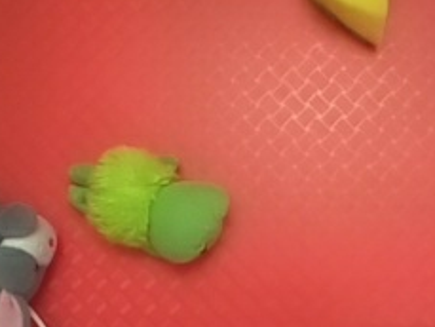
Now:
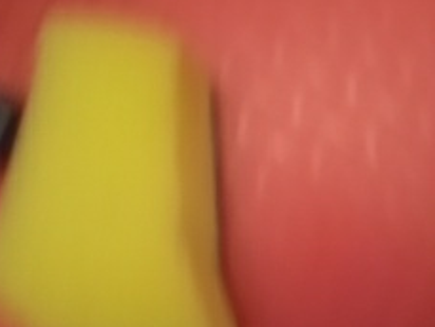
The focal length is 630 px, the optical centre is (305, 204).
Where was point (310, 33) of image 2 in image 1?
out of view
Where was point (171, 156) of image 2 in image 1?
out of view
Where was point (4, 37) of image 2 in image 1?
out of view
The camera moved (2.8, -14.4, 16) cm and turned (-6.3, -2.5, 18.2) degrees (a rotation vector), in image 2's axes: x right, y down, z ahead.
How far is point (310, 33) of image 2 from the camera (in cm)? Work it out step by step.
Same point in image 1: out of view, so can't triangulate
Depth ≈ 12.9 cm
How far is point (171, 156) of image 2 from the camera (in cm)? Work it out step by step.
Same point in image 1: out of view, so can't triangulate
Depth ≈ 10.0 cm
